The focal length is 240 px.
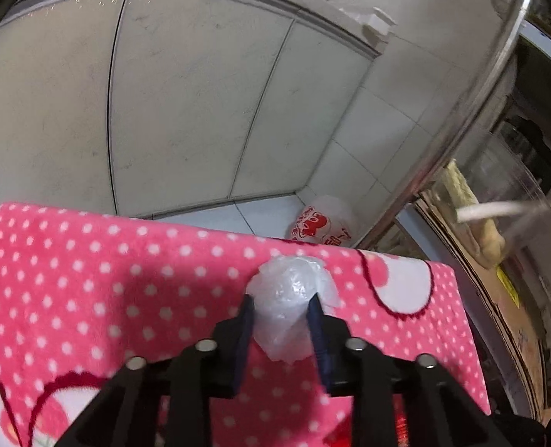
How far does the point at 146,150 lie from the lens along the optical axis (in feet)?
1.704

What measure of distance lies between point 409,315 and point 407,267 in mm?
53

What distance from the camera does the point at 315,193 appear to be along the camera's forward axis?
3.339ft

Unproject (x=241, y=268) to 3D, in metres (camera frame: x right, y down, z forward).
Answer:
(-0.023, 0.031, 0.160)

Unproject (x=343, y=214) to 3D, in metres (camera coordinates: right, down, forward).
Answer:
(0.229, -0.032, 0.780)

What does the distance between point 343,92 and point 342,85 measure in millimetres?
30

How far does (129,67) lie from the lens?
0.339 m

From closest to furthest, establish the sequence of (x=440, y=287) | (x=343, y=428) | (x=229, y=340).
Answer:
(x=229, y=340)
(x=343, y=428)
(x=440, y=287)

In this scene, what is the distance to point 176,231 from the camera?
0.510 feet

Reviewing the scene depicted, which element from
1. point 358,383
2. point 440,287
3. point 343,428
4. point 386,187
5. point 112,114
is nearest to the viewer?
point 358,383

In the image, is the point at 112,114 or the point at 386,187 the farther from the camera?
the point at 386,187

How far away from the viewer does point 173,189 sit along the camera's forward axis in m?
0.665

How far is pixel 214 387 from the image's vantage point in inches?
2.42

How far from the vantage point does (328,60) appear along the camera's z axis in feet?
1.888

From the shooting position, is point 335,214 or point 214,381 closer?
point 214,381

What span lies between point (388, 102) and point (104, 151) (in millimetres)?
845

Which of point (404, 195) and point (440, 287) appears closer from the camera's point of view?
point (440, 287)

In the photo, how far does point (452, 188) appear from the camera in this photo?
318mm

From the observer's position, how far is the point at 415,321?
0.620 feet

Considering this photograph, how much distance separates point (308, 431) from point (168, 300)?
119 mm

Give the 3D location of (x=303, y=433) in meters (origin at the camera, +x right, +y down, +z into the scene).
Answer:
(0.016, 0.125, 0.100)

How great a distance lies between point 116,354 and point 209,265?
0.085 m

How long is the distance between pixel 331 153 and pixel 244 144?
1.262ft
